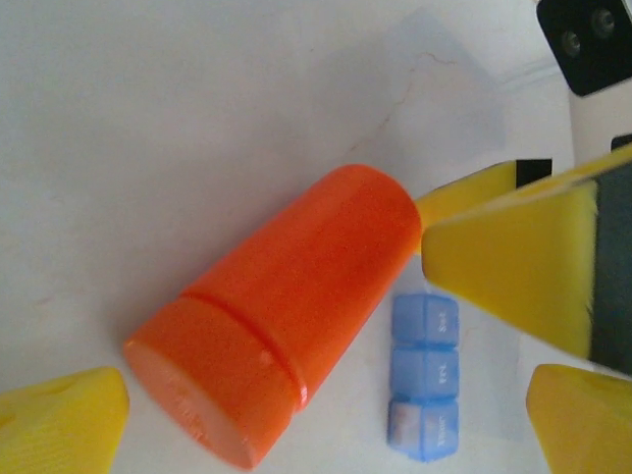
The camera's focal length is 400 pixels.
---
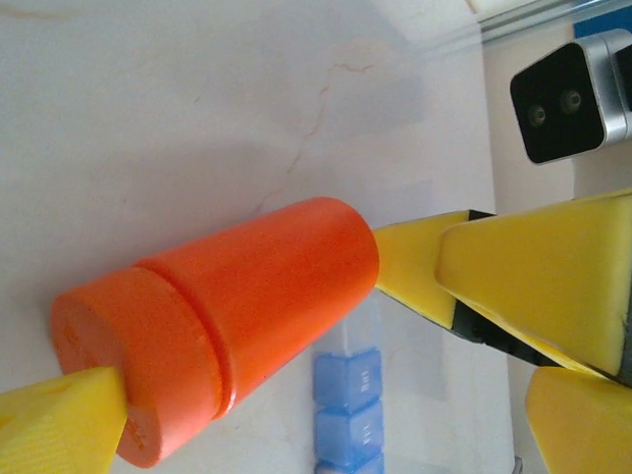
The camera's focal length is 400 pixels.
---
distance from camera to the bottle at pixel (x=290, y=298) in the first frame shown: 11.5 cm.
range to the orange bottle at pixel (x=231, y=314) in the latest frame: 10.9 cm.
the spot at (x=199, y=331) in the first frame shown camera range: 10.3 cm.
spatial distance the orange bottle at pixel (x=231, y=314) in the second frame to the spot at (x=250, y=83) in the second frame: 12.7 cm.
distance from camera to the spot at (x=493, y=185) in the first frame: 17.6 cm.
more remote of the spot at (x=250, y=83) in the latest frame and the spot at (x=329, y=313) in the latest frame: The spot at (x=250, y=83) in the latest frame.
